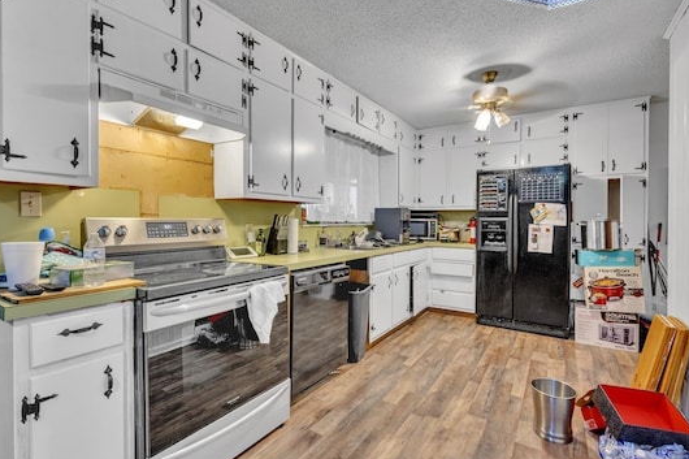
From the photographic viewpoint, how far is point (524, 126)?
4.23 meters

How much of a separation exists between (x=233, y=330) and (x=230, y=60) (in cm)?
172

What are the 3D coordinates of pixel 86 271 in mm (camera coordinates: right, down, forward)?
(-1036, 165, 1464)

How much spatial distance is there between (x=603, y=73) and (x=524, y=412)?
296cm

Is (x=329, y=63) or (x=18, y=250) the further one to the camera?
(x=329, y=63)

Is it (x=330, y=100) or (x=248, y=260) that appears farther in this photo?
(x=330, y=100)

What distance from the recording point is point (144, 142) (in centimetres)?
213

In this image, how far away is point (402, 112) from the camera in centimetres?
434

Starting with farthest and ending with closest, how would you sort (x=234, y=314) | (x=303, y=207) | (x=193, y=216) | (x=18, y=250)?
1. (x=303, y=207)
2. (x=193, y=216)
3. (x=234, y=314)
4. (x=18, y=250)

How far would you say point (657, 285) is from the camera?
3.71 m

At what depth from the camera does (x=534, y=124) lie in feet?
13.7

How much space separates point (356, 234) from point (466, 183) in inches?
67.2

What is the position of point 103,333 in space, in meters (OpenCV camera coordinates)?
(-0.92, 0.40, 1.40)

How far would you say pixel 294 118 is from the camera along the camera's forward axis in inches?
112

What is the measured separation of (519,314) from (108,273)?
12.5 ft

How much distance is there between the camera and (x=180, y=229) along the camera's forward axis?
2269 millimetres

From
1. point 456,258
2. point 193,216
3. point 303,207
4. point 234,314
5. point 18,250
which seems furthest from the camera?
point 456,258

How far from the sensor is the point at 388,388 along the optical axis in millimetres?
2559

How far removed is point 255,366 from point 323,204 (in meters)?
2.08

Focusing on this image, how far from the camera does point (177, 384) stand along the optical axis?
160 centimetres

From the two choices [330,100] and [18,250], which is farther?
[330,100]

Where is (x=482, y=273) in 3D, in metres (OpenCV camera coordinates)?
(1.64, 0.51, 4.04)

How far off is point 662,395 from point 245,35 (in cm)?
340
